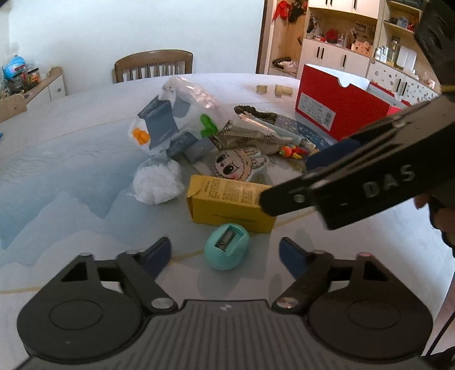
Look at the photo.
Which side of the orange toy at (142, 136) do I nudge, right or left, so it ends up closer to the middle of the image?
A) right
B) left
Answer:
B
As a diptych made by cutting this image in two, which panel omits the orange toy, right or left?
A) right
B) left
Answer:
A
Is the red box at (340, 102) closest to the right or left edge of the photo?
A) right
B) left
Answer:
A
